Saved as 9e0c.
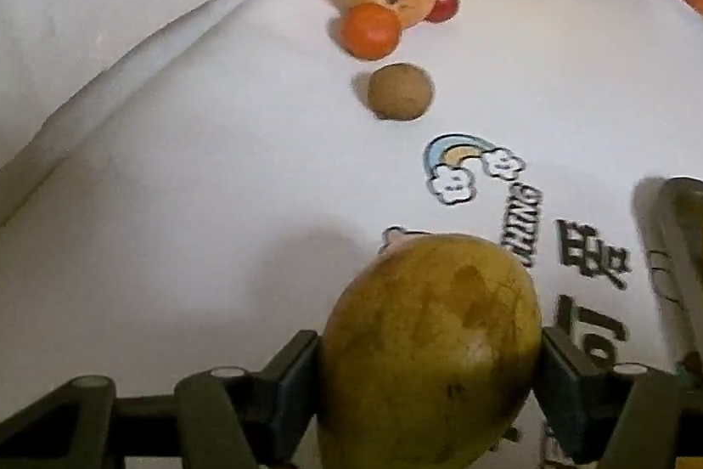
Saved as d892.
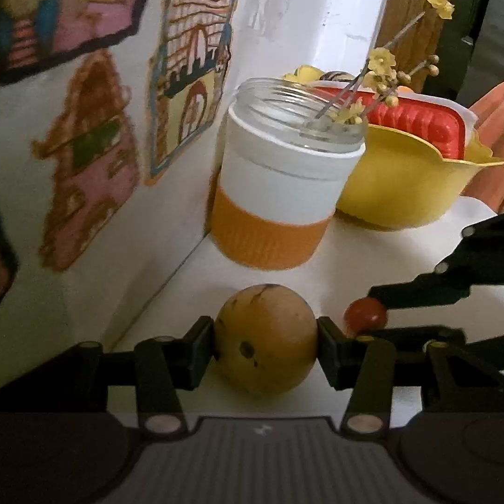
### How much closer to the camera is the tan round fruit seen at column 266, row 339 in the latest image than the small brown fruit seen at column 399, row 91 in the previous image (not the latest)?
14.8 centimeters

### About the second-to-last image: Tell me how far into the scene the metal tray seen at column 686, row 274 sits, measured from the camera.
~26.8 centimeters

